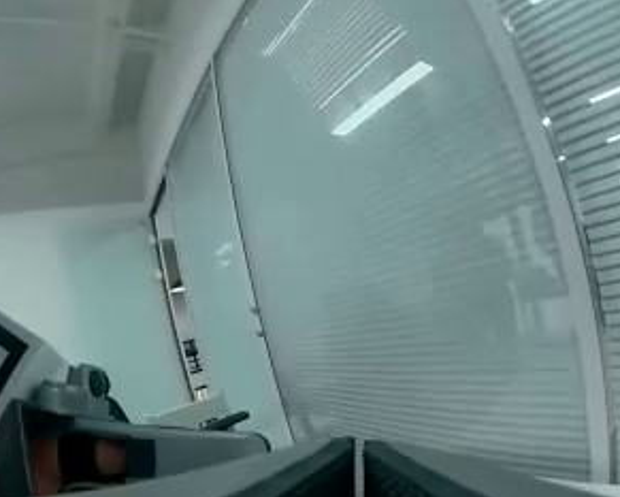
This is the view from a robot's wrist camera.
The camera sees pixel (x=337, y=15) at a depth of 74.9 cm.
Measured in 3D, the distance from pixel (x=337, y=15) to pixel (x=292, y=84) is 24.1 cm.
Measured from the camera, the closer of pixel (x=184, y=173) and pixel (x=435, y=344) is pixel (x=435, y=344).
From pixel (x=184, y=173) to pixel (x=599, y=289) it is 199.0 cm.
